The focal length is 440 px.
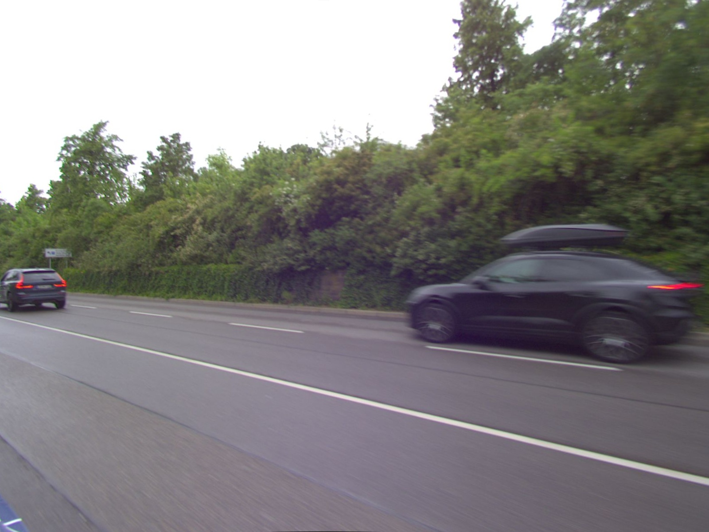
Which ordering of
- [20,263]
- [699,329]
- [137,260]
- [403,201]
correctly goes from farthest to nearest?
[20,263] > [137,260] > [403,201] > [699,329]

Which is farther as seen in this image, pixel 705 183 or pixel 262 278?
pixel 262 278

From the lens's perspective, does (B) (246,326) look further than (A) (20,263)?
No

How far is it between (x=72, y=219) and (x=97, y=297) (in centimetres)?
1363

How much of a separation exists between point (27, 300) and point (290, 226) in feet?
32.1

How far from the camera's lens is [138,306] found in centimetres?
1886

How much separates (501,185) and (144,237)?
21.6 meters

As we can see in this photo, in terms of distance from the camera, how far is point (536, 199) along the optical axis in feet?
37.9

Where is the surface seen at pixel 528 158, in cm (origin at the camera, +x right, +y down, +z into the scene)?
(426, -255, 1115)

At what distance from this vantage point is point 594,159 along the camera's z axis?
10312 millimetres

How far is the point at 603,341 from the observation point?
6731 millimetres

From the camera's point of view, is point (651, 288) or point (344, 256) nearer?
point (651, 288)

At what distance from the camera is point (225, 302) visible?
17.7m

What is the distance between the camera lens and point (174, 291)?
20.7 m

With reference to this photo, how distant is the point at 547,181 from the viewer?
1129 centimetres

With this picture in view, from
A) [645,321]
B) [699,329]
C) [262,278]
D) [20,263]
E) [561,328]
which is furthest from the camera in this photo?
[20,263]

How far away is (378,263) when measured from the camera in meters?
13.3

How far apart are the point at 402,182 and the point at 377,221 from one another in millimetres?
1823

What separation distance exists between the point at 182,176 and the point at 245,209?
14.8 meters

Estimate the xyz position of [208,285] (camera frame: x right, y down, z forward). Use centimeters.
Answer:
(-640, 84, 1898)

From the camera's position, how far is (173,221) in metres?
21.4

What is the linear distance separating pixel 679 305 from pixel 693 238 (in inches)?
41.0

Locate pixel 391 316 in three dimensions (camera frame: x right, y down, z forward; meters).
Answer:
(1.02, 1.38, 12.45)
